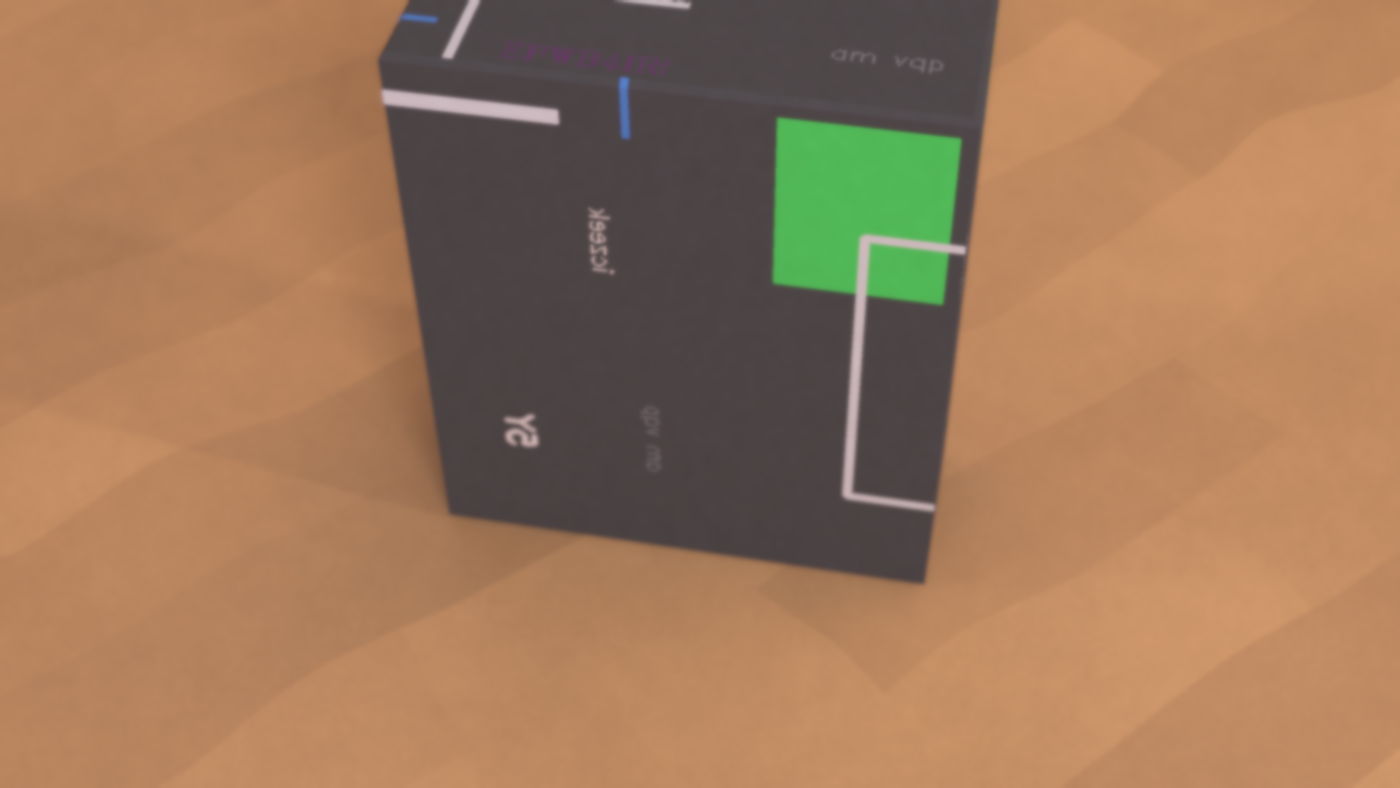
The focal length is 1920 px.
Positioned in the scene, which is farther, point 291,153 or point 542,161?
point 291,153

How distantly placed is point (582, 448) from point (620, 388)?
0.045 ft

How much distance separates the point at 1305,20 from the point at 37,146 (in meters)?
0.230

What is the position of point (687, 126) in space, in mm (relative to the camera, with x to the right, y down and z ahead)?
(-1, -30, 215)

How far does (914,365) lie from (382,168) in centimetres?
12.9

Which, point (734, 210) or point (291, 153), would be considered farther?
point (291, 153)

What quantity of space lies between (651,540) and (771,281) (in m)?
0.054

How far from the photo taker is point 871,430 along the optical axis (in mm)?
244

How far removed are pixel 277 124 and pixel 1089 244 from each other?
0.465 feet

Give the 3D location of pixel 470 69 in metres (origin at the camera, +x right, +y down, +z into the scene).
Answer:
(-0.026, -0.036, 0.216)

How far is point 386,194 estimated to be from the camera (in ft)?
1.065

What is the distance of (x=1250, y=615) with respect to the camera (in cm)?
26.1

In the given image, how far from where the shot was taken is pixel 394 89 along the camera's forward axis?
0.220 meters

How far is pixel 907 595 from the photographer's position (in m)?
0.264

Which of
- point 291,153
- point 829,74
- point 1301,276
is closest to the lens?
point 829,74

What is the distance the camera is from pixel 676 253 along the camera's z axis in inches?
9.02

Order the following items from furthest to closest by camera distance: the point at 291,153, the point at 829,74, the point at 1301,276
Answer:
the point at 291,153, the point at 1301,276, the point at 829,74

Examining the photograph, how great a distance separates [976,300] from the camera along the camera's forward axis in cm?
30.5

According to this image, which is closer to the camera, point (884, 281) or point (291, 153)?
point (884, 281)

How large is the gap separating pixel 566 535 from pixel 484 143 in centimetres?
7.0

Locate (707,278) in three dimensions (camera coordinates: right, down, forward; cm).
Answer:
(0.1, -1.4, 23.1)

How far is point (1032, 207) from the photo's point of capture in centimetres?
32.1

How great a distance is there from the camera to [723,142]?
0.708ft
